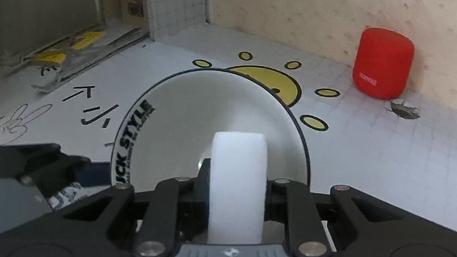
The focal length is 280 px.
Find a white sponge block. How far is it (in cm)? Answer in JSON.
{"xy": [239, 155], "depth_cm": 9.4}
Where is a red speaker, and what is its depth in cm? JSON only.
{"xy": [385, 53], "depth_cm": 30.7}
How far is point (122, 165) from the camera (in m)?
0.153
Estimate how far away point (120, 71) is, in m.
0.397
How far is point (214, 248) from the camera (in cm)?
5.7
